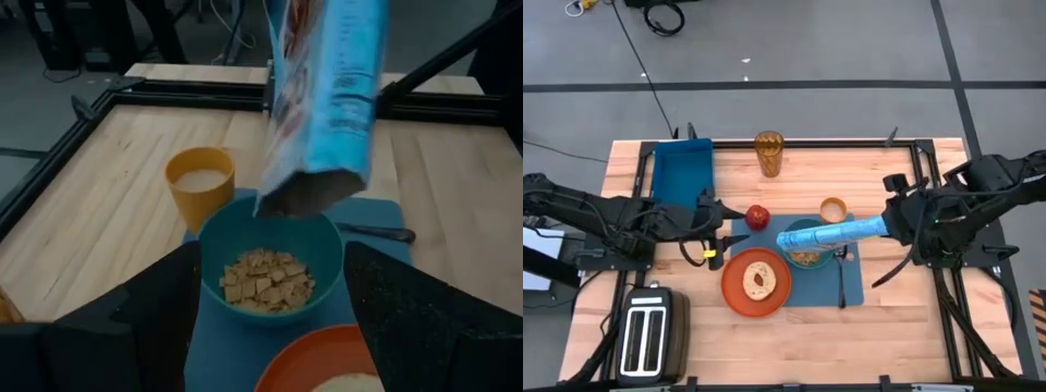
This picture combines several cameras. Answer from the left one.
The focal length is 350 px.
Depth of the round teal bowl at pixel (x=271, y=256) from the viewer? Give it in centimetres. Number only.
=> 41.0
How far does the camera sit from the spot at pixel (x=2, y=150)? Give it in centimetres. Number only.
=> 209.0
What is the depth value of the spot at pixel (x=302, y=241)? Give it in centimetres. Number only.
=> 40.5
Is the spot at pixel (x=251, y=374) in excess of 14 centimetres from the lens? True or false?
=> True
